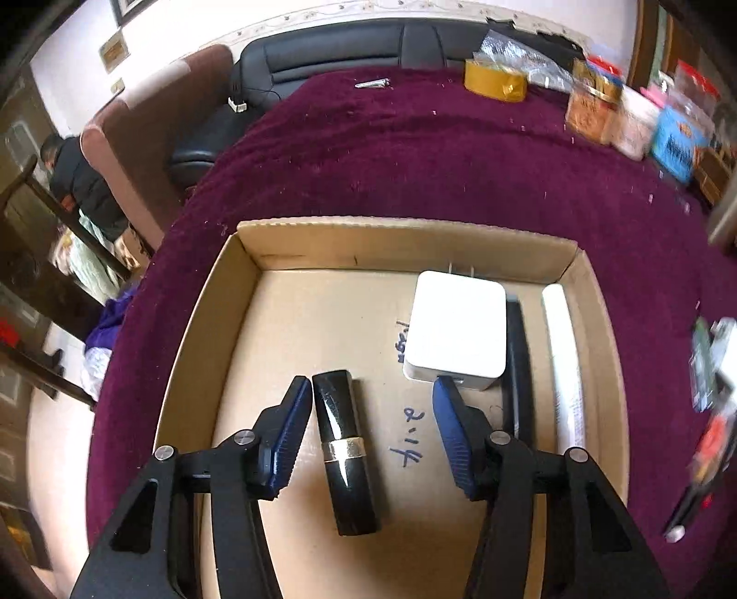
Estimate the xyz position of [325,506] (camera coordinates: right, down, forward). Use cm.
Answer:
(-2.0, 8.7, 10.4)

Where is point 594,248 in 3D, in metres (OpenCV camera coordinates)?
(0.173, -0.048, 0.162)

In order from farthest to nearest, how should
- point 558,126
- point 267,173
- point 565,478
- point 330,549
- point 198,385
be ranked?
point 558,126 > point 267,173 > point 198,385 > point 330,549 > point 565,478

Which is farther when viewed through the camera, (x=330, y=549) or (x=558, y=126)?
(x=558, y=126)

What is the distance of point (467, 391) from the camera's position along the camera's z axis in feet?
0.405

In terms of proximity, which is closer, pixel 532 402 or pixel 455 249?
pixel 532 402

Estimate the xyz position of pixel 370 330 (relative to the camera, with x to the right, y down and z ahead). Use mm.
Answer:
(0, 9, 144)

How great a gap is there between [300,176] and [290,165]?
0.024 m

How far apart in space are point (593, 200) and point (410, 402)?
9.85 inches

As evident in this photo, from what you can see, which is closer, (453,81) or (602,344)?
(602,344)

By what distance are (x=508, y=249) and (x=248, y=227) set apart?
0.457ft

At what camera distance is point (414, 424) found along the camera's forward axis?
0.119 m

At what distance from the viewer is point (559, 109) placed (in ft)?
0.976

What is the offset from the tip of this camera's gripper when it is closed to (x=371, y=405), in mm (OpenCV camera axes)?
(1, 8, -5)

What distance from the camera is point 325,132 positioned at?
0.840ft

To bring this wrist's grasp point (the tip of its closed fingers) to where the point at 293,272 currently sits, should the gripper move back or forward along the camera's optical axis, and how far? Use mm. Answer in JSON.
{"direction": "forward", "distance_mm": 36}

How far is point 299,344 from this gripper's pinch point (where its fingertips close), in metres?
0.042

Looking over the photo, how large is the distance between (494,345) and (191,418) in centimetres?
14.7

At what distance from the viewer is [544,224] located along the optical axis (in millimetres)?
176

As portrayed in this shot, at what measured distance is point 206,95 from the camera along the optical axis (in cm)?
86.9

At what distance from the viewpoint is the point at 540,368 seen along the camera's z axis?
0.124 metres

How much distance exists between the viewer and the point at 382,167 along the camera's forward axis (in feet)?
0.713

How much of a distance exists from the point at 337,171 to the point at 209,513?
260 mm

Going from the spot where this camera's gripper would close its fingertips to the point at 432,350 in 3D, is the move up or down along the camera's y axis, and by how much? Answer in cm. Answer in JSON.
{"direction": "up", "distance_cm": 1.9}

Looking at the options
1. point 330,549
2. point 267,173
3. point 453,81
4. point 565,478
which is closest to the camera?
point 565,478

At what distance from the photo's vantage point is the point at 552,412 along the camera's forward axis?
0.113m

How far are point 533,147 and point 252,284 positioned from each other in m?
0.306
